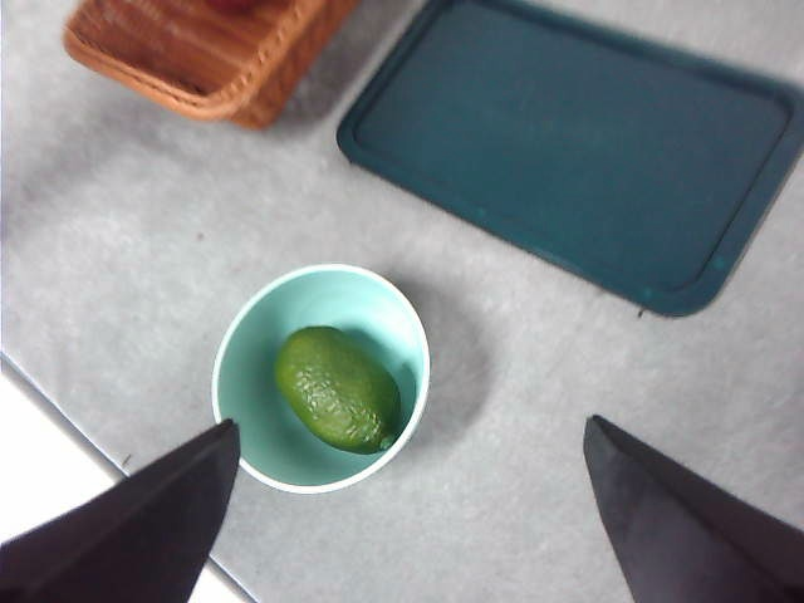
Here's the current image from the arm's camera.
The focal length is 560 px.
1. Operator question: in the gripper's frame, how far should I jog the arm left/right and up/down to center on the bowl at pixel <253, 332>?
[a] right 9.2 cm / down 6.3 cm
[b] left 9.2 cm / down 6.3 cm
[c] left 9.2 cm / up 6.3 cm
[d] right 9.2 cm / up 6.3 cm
[b] left 9.2 cm / down 6.3 cm
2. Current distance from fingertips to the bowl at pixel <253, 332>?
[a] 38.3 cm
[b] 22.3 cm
[b] 22.3 cm
